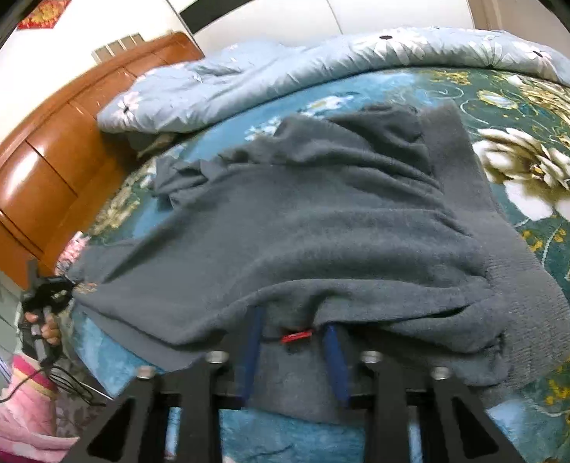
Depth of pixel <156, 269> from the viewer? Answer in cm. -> Approximately 26.2 cm.
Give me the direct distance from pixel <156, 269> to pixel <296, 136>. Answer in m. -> About 0.223 m apart.
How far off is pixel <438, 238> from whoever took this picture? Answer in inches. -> Estimated at 4.7 in.
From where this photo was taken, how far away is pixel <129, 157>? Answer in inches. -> The depth is 34.7 in.
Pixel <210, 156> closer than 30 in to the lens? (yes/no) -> yes
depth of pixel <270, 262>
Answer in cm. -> Estimated at 15.7 cm.
